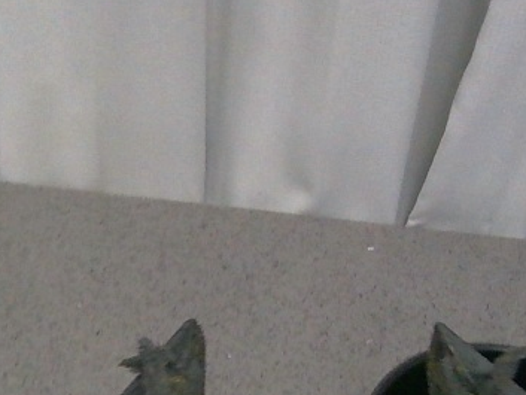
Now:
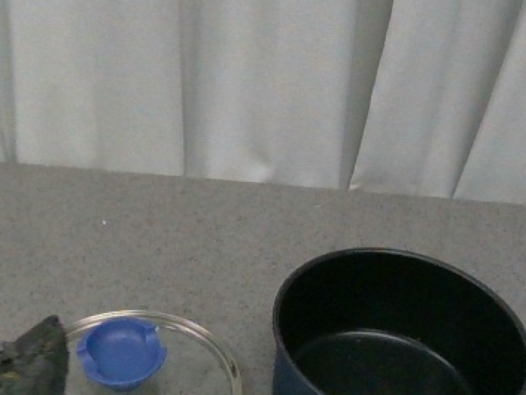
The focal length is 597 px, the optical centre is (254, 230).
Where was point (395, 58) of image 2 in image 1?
[486, 68]
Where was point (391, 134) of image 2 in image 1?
[468, 162]
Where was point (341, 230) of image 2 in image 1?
[405, 283]
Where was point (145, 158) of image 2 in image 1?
[156, 181]
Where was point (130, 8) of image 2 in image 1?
out of view
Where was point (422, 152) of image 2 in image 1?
[503, 184]
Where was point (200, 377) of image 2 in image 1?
out of view
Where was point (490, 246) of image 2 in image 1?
out of view
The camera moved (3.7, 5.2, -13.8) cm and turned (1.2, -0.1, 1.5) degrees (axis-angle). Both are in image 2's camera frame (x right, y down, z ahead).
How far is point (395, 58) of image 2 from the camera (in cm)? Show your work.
Same point in image 1: (486, 68)
Lens distortion: small
Without the rotation = (486, 68) rotated by (-1.2, 0.1, -1.5) degrees = (482, 75)
Parallax in x = 482 - 395 = 87 px
Pixels from centre = 482 - 254 = 228 px
Depth = (focal length * move right - pixels from centre * move ahead) / parallax = (597 * 3.7 - 228 * (-13.8)) / 87 = (2208.9 - (-3146.4)) / 87 = 5355.3 / 87 = 61.6 cm
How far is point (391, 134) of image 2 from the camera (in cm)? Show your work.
Same point in image 1: (468, 162)
Lens distortion: small
Without the rotation = (468, 162) rotated by (-1.2, 0.1, -1.5) degrees = (467, 169)
Parallax in x = 467 - 391 = 76 px
Pixels from centre = 467 - 254 = 213 px
Depth = (focal length * move right - pixels from centre * move ahead) / parallax = (597 * 3.7 - 213 * (-13.8)) / 76 = (2208.9 - (-2939.4)) / 76 = 5148.3 / 76 = 67.7 cm
